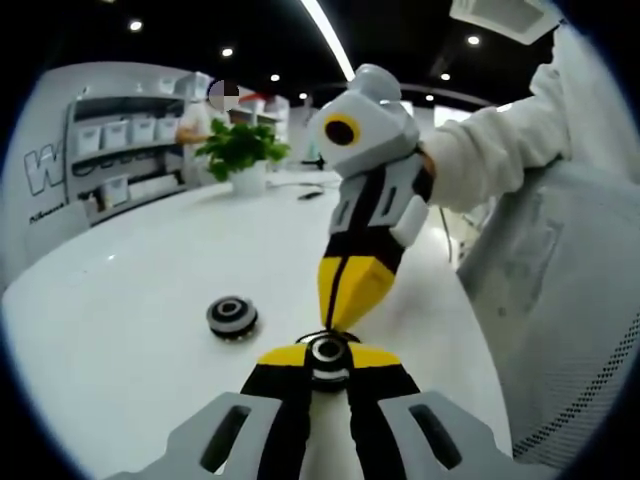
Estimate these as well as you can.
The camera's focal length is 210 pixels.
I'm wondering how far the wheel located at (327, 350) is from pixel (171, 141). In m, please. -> Approx. 2.462 m
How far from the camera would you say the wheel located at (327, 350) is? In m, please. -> Approx. 0.121 m
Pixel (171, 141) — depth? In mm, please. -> Approx. 1589 mm
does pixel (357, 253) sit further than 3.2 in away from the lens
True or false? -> True
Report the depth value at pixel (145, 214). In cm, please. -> Approx. 57.1 cm
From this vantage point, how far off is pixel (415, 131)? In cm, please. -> Approx. 14.0 cm
